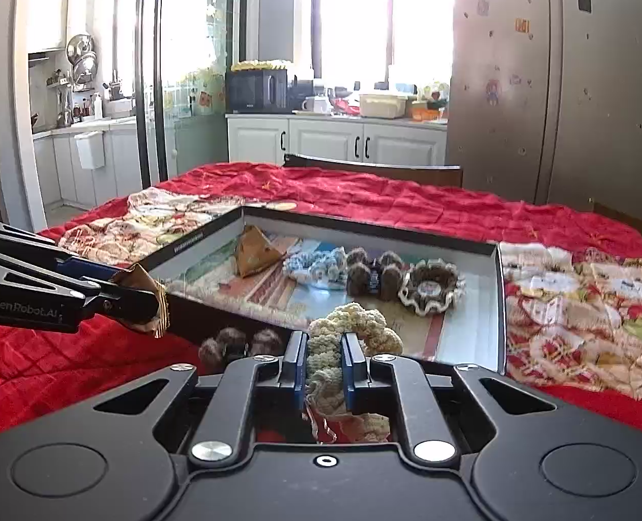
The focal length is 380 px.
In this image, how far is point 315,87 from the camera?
7.235 ft

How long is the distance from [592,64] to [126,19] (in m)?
3.842

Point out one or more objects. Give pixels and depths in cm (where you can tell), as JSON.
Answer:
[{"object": "packet", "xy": [162, 314], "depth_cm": 20.8}, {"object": "cream crocheted scrunchie", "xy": [352, 323]}]

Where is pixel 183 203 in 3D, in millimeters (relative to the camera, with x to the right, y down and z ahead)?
(-236, -98, 620)

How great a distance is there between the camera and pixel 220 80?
224.6 cm

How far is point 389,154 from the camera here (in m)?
1.875

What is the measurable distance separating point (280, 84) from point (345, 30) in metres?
0.654

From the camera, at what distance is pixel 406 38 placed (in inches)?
78.66

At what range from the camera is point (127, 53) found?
2.969 metres

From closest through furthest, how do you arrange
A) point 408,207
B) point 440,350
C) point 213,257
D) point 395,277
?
point 440,350
point 395,277
point 213,257
point 408,207

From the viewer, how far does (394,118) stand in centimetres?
191.4

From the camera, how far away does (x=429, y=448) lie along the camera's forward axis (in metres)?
0.056

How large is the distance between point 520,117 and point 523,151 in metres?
0.132

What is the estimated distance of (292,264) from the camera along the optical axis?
14.73 inches

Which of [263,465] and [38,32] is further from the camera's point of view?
[38,32]

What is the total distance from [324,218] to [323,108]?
1.770 m

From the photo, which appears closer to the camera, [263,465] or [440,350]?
[263,465]

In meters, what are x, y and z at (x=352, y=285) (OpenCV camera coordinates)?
(0.029, 0.023, 0.341)
